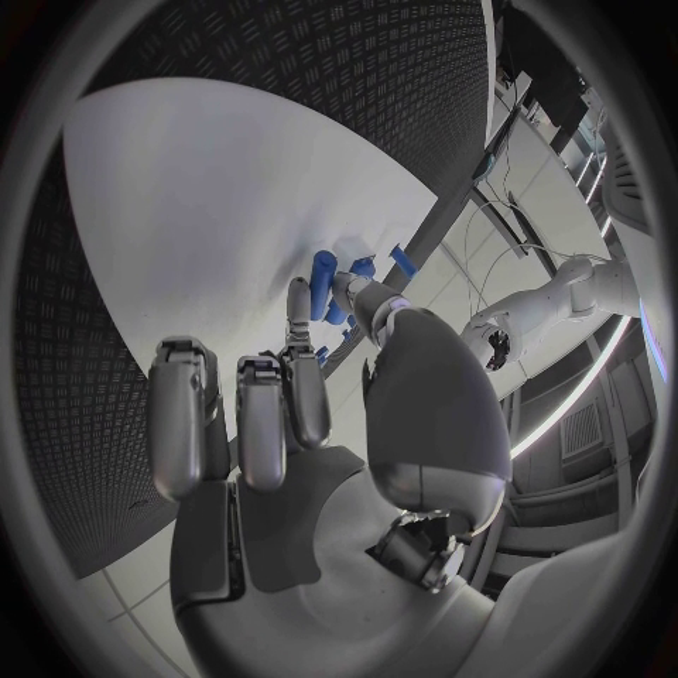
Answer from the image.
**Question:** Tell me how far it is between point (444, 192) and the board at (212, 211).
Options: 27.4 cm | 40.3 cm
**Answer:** 40.3 cm

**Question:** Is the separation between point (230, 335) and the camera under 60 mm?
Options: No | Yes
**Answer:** No

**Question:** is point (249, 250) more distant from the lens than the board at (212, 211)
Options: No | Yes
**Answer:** Yes

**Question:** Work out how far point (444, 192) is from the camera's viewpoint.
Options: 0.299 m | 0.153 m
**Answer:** 0.299 m

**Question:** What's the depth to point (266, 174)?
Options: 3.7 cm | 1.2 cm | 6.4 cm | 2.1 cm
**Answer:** 6.4 cm

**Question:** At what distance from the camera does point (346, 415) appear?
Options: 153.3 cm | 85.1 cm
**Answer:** 153.3 cm

